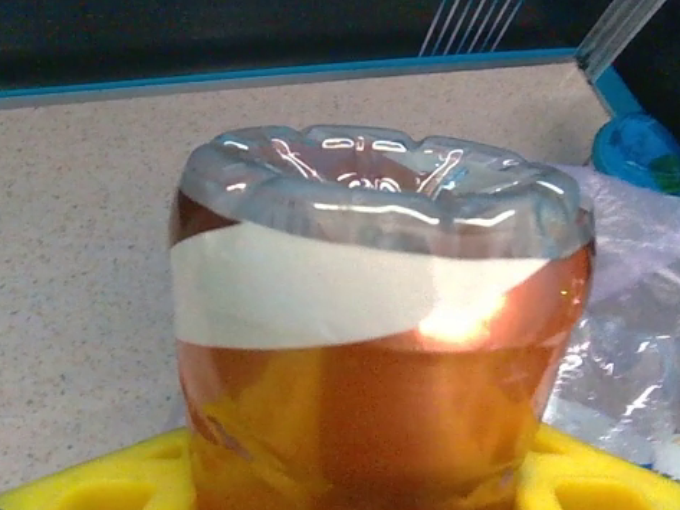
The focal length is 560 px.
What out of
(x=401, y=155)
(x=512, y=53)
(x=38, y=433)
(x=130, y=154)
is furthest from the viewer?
(x=512, y=53)

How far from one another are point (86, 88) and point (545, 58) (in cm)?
57.7

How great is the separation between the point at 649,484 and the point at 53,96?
59.1cm

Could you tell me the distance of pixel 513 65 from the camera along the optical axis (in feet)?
2.394

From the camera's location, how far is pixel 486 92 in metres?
0.683

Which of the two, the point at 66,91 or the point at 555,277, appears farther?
the point at 66,91

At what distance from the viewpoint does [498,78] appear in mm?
702

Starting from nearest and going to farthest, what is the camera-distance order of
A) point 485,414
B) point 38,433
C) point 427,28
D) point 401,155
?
point 485,414
point 401,155
point 38,433
point 427,28

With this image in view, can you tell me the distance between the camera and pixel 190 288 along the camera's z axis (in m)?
0.063

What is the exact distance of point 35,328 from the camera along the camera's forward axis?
43.1cm

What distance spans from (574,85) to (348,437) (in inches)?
30.77

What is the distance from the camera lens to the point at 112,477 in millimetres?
71

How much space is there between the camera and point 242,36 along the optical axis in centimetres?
58.1

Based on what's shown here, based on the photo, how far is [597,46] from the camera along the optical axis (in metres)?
0.767

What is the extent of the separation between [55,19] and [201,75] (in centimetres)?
14.9

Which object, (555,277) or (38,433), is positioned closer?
(555,277)

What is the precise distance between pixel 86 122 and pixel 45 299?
183 mm

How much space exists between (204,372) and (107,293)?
0.432m

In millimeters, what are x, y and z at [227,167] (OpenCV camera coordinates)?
(-13, -10, 66)

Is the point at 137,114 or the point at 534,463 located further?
the point at 137,114

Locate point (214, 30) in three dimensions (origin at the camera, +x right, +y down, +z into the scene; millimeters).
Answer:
(-127, -227, 562)

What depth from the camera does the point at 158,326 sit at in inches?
17.92

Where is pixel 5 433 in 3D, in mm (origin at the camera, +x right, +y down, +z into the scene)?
(-237, 126, 393)
